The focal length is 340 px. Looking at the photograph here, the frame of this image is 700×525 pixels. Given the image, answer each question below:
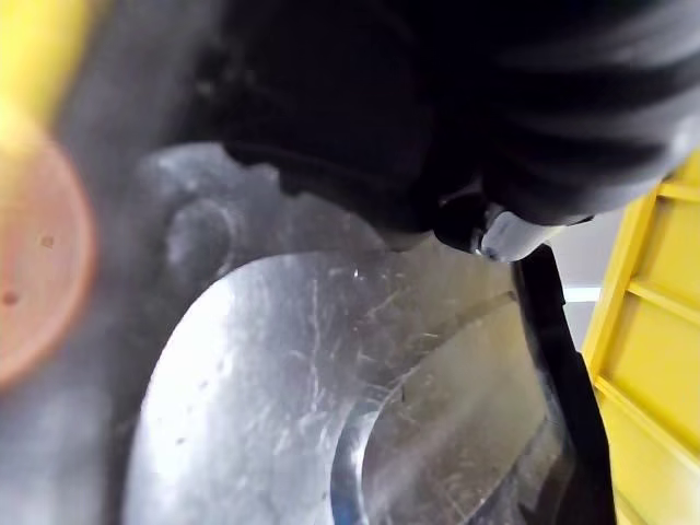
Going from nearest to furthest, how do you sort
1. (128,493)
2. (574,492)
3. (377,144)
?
(128,493) < (377,144) < (574,492)

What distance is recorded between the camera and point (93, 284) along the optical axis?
60 mm

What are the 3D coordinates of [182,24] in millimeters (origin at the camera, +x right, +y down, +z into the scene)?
(-34, -50, 64)

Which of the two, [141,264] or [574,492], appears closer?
[141,264]

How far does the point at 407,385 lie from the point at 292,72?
84 mm

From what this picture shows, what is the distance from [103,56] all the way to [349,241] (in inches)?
2.44

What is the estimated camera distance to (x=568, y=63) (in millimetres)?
44

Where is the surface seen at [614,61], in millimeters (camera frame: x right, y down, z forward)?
(31, -27, 41)

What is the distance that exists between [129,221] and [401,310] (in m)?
0.072

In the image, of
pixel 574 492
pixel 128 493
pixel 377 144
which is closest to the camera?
pixel 128 493

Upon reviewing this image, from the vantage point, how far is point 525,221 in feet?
0.223

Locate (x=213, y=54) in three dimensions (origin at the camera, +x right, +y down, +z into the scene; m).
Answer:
(-0.030, -0.046, 0.068)

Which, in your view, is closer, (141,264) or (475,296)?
(141,264)

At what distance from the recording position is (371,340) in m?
0.096

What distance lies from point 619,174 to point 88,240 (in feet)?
0.292

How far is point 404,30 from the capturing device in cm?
6.3

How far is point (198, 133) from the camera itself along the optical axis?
7.2 cm

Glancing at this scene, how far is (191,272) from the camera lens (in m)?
0.071

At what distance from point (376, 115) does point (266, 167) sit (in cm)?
2.8

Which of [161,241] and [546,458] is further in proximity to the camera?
[546,458]

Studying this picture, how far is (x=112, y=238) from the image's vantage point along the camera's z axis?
63 millimetres

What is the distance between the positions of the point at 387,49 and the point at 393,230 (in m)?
0.044

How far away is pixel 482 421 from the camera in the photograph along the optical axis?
0.374 ft
